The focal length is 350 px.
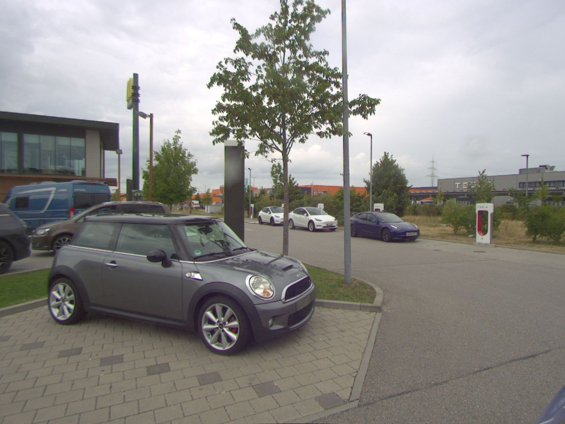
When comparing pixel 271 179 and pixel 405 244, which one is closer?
pixel 405 244

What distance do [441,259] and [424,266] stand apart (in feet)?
6.82

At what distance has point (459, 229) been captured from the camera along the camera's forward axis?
1897cm

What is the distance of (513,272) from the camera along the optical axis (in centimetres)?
849

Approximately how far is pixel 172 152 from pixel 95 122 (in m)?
21.3

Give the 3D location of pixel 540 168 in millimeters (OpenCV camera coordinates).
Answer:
(55140, -8986, 72506)

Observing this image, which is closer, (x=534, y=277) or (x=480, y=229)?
(x=534, y=277)

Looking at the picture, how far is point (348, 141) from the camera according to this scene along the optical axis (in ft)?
21.3

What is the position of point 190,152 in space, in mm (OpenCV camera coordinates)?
(-4711, -2964, 18266)

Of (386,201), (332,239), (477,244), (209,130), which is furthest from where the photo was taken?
(386,201)

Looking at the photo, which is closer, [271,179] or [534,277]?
[534,277]

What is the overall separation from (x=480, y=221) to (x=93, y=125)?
34.0m

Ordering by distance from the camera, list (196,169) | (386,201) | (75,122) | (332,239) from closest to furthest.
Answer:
(332,239), (196,169), (386,201), (75,122)

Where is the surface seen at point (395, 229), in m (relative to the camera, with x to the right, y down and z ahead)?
(5.43, 0.83, 16.61)

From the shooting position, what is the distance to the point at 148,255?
5762 millimetres

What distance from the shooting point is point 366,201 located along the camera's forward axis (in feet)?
85.4

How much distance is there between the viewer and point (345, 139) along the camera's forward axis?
256 inches

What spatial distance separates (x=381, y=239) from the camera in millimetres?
17467

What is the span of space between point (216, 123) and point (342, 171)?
2705mm

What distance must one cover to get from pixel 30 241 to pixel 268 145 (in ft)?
19.9

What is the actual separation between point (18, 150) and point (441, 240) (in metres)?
36.8

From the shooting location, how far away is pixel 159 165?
1832cm

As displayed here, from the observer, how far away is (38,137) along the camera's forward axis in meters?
34.3
